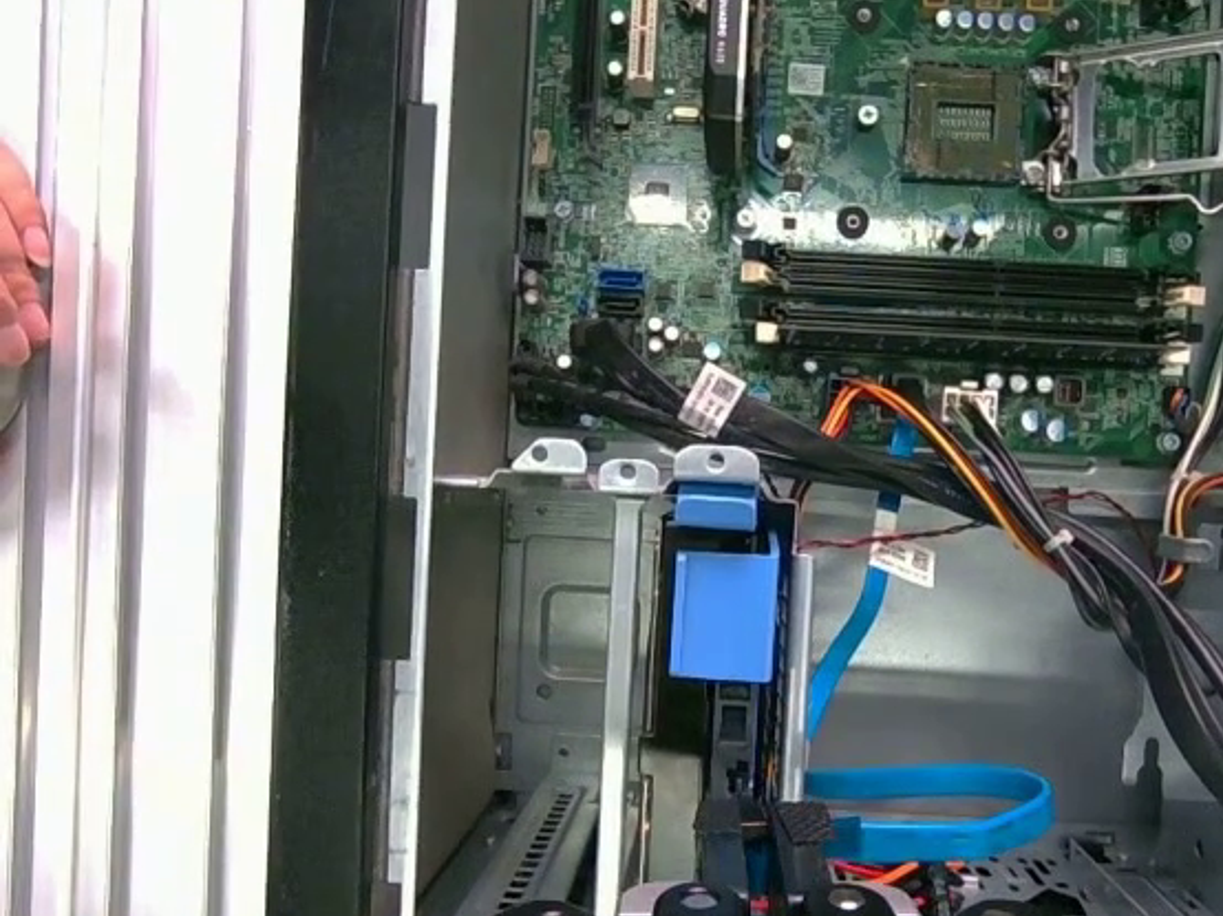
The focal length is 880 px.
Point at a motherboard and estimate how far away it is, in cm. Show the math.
Location: (817, 175)
Endpoints: (527, 175), (1199, 217)
Apparent size = √((1199 - 527)² + (217 - 175)²) = 673 px
Actual size ≈ 24.5 cm
Distance = focal length · actual size / apparent size = 880 · 24.5 / 673 = 32.0 cm
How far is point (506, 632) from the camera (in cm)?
33.7
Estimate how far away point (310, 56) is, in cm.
16.4
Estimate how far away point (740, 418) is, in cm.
25.3
